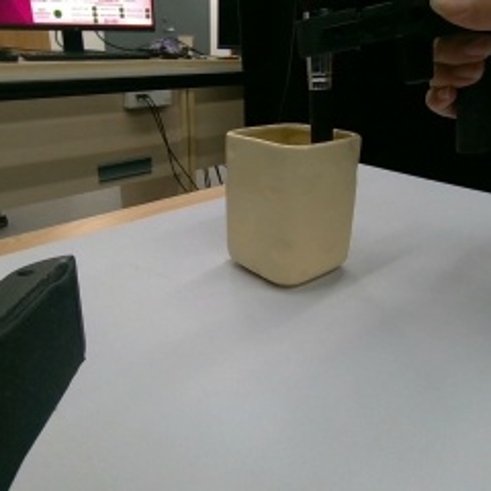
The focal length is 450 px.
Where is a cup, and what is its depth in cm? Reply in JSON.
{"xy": [291, 176], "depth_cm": 29.9}
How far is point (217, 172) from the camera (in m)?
1.884
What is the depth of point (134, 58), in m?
1.599
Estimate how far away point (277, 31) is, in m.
1.358
